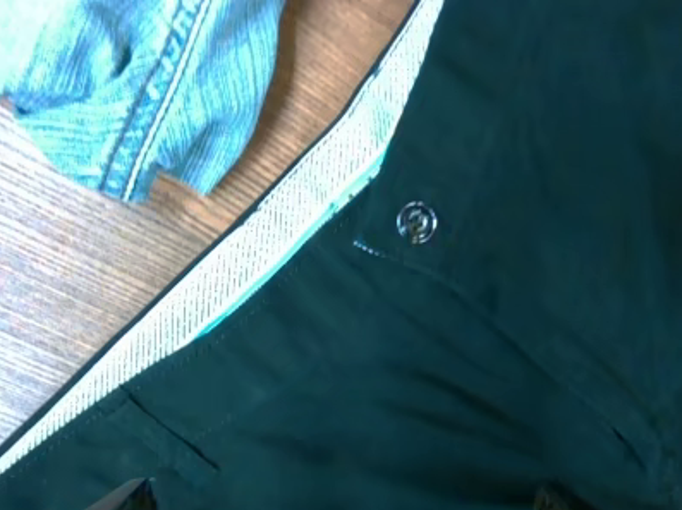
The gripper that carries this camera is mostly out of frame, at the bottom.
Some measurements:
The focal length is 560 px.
> To center the gripper on the small snap button, go left or right?
right
> How much up or down, in end-effector terms, separates the jaws' aim from the small snap button, in metres? Number only. Count up as positive.
+0.011
> In gripper-forward terms, how far away is the small snap button from the tips, in metres? Number only.
0.136
> State the lateral offset of the cloth @ <583, 311> with respect to the gripper tips. (Unit: metres) Number only. Count left as positive.
-0.096
> how far in front of the tool tip is the cloth @ <583, 311>, along the approach
(Unit: metres) Number only.
0.133
